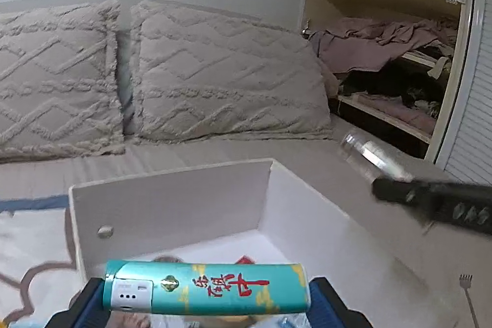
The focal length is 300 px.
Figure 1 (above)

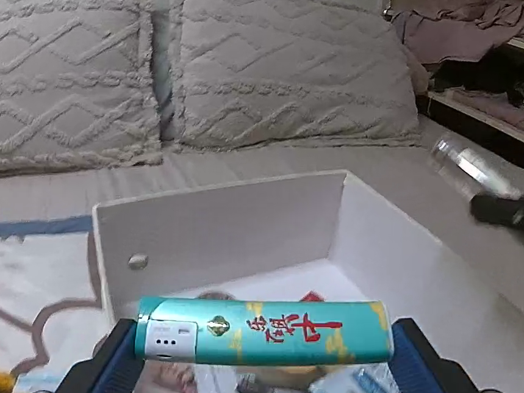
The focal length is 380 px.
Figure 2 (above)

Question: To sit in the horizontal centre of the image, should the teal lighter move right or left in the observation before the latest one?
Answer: right

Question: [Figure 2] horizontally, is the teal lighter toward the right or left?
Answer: left

